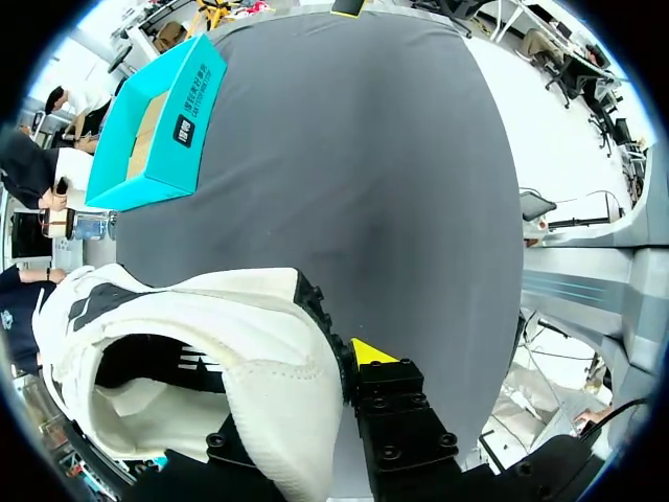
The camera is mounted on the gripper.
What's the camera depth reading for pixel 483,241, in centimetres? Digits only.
33.2
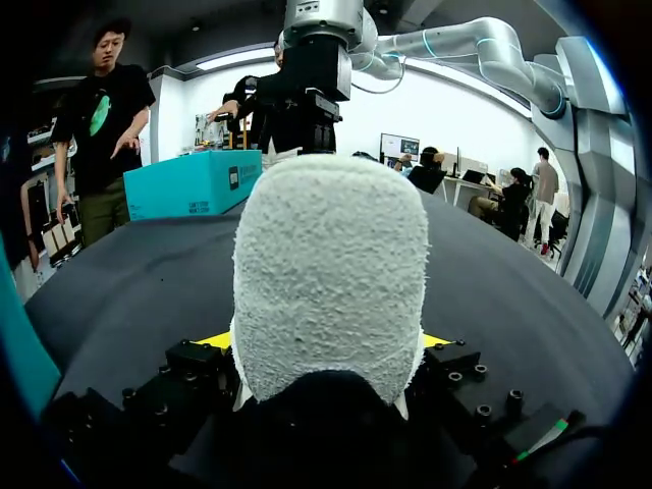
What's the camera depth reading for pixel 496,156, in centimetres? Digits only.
275.9
